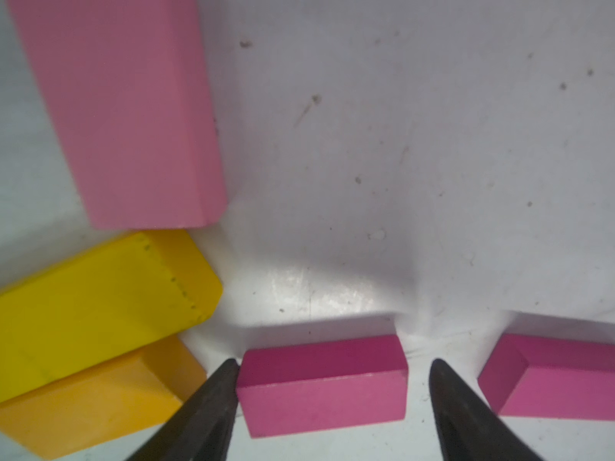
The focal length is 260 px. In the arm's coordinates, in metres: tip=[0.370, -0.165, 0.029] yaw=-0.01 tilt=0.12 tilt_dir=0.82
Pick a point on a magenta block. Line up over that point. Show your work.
Magenta block: at (321, 383)
Spot straight below the gripper: (338, 373)
Error right in the picture ≈ -0.006 m
Error up in the picture ≈ 0.003 m
Picture right, in the arm's axes = (cos(yaw), sin(yaw)) = (cos(-0.01), sin(-0.01)) = (1.000, -0.010)
Picture up, in the arm's axes = (-sin(yaw), cos(yaw)) = (0.010, 1.000)
Move = error right × picture right + error up × picture up = -0.006 × (1.000, -0.010) + 0.003 × (0.010, 1.000) = (-0.006, 0.003) m
Goal = tip + move = (0.370, -0.165) + (-0.006, 0.003) = (0.364, -0.162) m
Distance to move = √((-0.006)² + 0.003²) = 0.007 m
Lined up before moving (within 0.02 m)? 0.007 < 0.02, so yes
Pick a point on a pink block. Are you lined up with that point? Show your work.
Pink block: at (127, 112)
Spot straight below the gripper: (338, 373)
Error right in the picture ≈ -0.045 m
Error up in the picture ≈ 0.084 m
Picture right, in the arm's axes = (cos(yaw), sin(yaw)) = (cos(-0.01), sin(-0.01)) = (1.000, -0.010)
Picture up, in the arm's axes = (-sin(yaw), cos(yaw)) = (0.010, 1.000)
Move = error right × picture right + error up × picture up = -0.045 × (1.000, -0.010) + 0.084 × (0.010, 1.000) = (-0.044, 0.084) m
Goal = tip + move = (0.370, -0.165) + (-0.044, 0.084) = (0.326, -0.081) m
Distance to move = √((-0.044)² + 0.084²) = 0.095 m
Lined up (within 0.02 m)? 0.095 ≥ 0.02, so no
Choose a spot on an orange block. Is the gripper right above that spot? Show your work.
Orange block: at (95, 402)
Spot straight below the gripper: (338, 373)
Error right in the picture ≈ -0.081 m
Error up in the picture ≈ 0.000 m
Picture right, in the arm's axes = (cos(yaw), sin(yaw)) = (cos(-0.01), sin(-0.01)) = (1.000, -0.010)
Picture up, in the arm's axes = (-sin(yaw), cos(yaw)) = (0.010, 1.000)
Move = error right × picture right + error up × picture up = -0.081 × (1.000, -0.010) + 0.000 × (0.010, 1.000) = (-0.081, 0.001) m
Goal = tip + move = (0.370, -0.165) + (-0.081, 0.001) = (0.289, -0.164) m
Distance to move = √((-0.081)² + 0.001²) = 0.081 m
Lined up (within 0.02 m)? 0.081 ≥ 0.02, so no
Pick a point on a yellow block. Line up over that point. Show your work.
Yellow block: at (87, 308)
Spot straight below the gripper: (338, 373)
Error right in the picture ≈ -0.071 m
Error up in the picture ≈ 0.035 m
Picture right, in the arm's axes = (cos(yaw), sin(yaw)) = (cos(-0.01), sin(-0.01)) = (1.000, -0.010)
Picture up, in the arm's axes = (-sin(yaw), cos(yaw)) = (0.010, 1.000)
Move = error right × picture right + error up × picture up = -0.071 × (1.000, -0.010) + 0.035 × (0.010, 1.000) = (-0.071, 0.036) m
Goal = tip + move = (0.370, -0.165) + (-0.071, 0.036) = (0.299, -0.129) m
Distance to move = √((-0.071)² + 0.036²) = 0.080 m
Lined up before moving (within 0.02 m)? 0.080 ≥ 0.02, so no
